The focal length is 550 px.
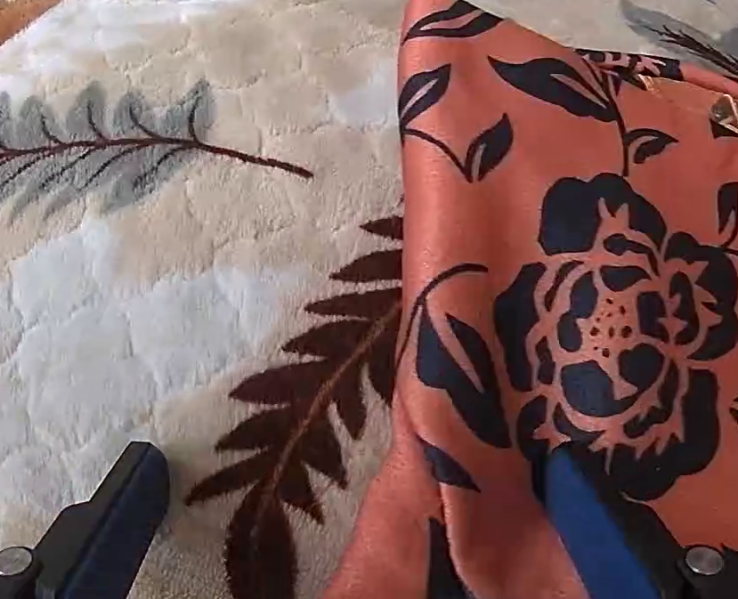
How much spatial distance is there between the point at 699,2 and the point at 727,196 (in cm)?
22.0

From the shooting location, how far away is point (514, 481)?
10.0cm

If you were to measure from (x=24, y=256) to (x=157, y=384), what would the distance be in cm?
6.0

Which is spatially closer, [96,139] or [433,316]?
[433,316]

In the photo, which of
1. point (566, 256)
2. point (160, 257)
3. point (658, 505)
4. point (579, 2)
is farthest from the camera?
point (579, 2)

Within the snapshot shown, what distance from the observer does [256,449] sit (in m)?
0.12

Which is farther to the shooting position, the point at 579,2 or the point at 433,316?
the point at 579,2

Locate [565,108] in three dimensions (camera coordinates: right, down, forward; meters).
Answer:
(0.054, -0.052, 0.136)

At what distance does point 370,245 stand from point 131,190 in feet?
0.24

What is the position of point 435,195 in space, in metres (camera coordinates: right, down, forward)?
(0.015, -0.023, 0.121)

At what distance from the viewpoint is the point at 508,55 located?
142 millimetres

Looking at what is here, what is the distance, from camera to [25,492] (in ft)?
0.34

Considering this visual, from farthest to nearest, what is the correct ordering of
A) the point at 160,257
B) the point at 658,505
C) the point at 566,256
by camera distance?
the point at 160,257 → the point at 566,256 → the point at 658,505

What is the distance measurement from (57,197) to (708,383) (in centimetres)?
18.3

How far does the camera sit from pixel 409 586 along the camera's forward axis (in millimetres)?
91

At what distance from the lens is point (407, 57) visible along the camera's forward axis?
0.14 meters

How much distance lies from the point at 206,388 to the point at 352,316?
3.9cm

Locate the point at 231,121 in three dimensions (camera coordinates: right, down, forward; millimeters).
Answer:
(-43, -56, 162)

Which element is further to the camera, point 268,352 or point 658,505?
point 268,352

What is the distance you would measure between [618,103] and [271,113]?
108 millimetres

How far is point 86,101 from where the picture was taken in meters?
0.16

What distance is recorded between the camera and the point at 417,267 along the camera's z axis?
11.6cm

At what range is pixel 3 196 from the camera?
0.14 m
